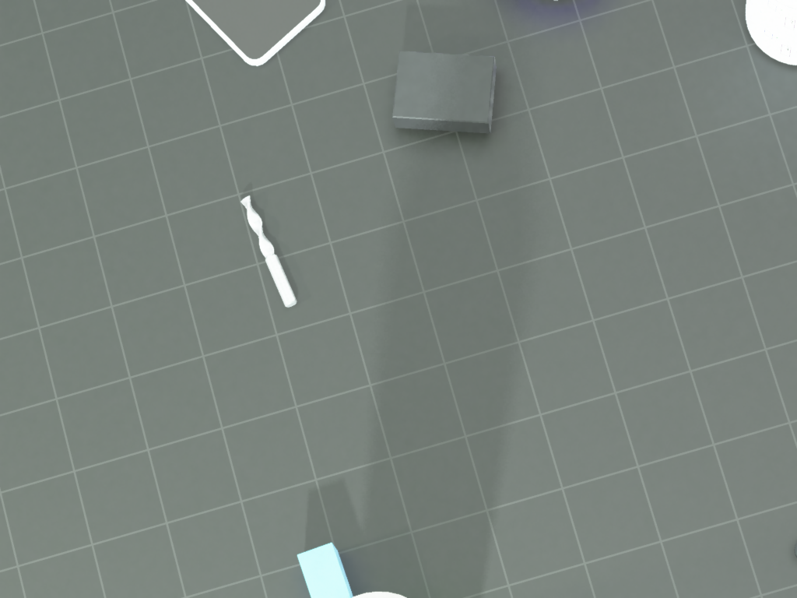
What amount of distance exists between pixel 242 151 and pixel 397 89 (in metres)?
0.11

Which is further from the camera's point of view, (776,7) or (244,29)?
(244,29)

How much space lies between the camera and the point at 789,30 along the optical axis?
5.500ft

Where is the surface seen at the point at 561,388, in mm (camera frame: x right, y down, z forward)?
(106, 58, 1698)

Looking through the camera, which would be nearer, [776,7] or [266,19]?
[776,7]

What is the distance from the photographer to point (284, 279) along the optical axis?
1726 millimetres

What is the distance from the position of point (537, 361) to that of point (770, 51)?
0.26 meters

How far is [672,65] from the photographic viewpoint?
174.7 cm

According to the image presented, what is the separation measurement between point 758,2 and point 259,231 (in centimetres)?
36.0

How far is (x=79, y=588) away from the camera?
5.558 ft

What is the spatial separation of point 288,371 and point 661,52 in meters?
0.33

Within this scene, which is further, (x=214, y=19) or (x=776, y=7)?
(x=214, y=19)

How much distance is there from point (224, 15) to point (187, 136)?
87 millimetres

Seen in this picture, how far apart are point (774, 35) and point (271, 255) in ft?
1.18

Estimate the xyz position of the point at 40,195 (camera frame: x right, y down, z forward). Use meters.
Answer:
(-0.242, -0.070, 1.764)

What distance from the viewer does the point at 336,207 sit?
1.74 m

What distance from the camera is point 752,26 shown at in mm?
1725

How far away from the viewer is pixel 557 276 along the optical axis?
171.7 centimetres

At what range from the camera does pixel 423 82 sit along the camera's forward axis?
1.74m

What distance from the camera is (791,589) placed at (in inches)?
65.03

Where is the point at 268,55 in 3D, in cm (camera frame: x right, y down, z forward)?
(-8.8, -16.5, 176.8)
